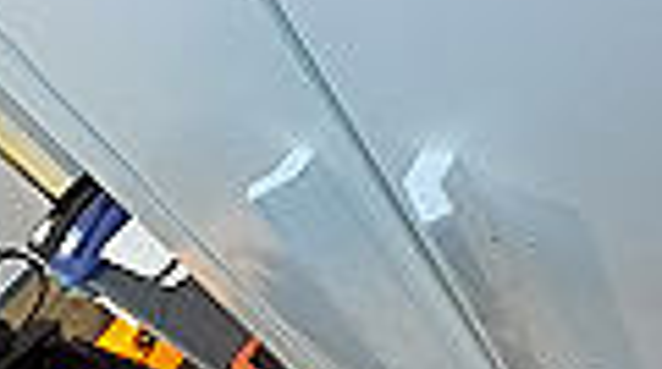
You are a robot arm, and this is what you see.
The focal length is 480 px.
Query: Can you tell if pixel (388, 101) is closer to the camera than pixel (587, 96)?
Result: No
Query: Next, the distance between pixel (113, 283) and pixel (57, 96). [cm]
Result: Around 114.2 centimeters
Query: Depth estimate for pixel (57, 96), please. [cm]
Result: Around 36.5 centimeters
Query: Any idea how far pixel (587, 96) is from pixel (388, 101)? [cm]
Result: Around 6.1 centimeters
